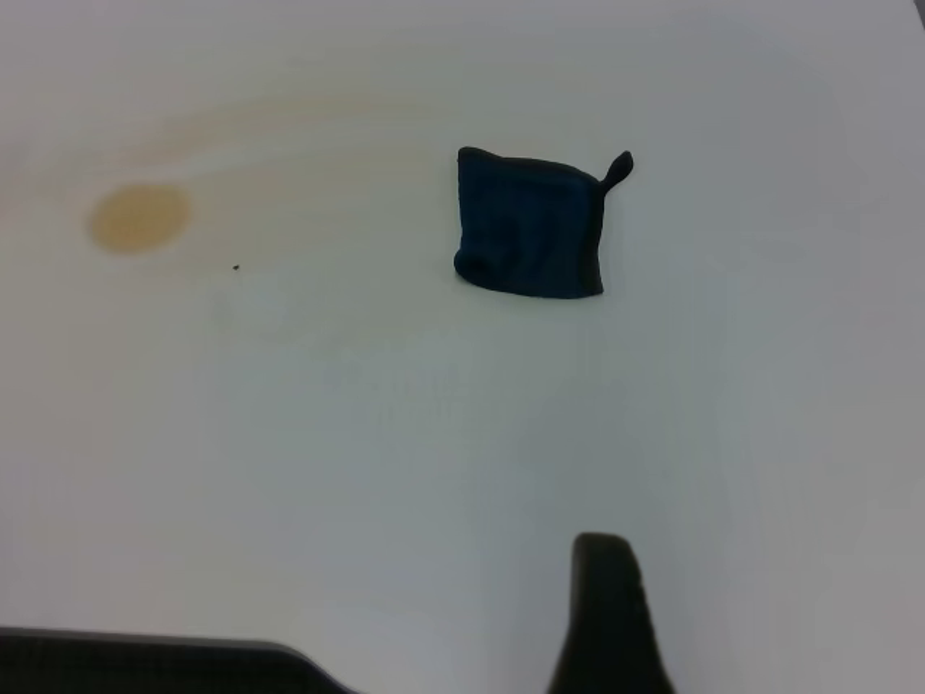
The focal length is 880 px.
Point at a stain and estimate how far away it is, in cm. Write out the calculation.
Pixel: (139, 217)
Edge pixels: (90, 219), (188, 219)
Size in pixels = 188 - 90 = 98 px
Actual size: about 6.8 cm
Distance = focal length * actual size / size in pixels = 880 * 6.8 / 98 = 61.1 cm
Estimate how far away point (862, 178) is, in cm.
63.1
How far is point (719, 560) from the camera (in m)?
0.48
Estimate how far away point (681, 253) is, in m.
0.60
